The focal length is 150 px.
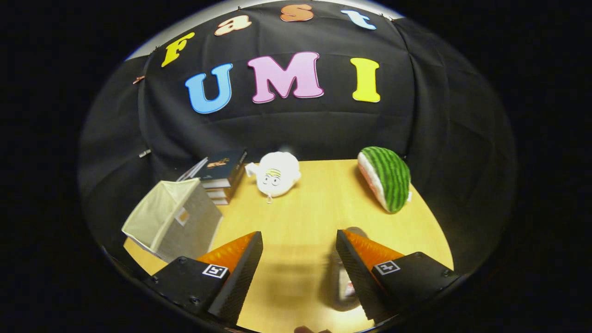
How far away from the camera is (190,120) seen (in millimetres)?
678

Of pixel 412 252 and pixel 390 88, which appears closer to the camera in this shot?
pixel 412 252

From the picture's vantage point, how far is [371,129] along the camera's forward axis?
2.447 ft

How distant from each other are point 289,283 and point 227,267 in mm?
257

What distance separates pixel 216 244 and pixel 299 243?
228 millimetres

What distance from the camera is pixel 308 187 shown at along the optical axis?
536mm

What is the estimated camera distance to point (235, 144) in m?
0.795

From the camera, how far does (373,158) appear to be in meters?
0.427

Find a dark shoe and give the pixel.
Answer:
[343,283]

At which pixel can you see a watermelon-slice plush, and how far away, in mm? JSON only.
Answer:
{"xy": [386, 178], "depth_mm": 372}

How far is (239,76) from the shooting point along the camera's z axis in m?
0.579

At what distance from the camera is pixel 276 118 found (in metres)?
0.723

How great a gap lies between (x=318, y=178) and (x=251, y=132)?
0.465 metres

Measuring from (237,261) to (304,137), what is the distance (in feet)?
2.487

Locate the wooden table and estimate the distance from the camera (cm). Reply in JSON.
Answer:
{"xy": [305, 208], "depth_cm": 44.5}

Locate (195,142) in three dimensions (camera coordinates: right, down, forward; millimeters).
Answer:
(-633, -210, 757)

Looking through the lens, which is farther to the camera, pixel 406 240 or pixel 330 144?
pixel 330 144

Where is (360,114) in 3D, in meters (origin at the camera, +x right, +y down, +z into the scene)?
(0.326, -0.350, 0.703)

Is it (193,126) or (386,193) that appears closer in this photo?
(386,193)

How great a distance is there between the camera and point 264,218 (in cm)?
41.8

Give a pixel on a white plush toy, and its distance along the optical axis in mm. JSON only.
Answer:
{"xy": [277, 175], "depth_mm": 481}

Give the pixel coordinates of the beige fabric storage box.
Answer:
(173, 221)
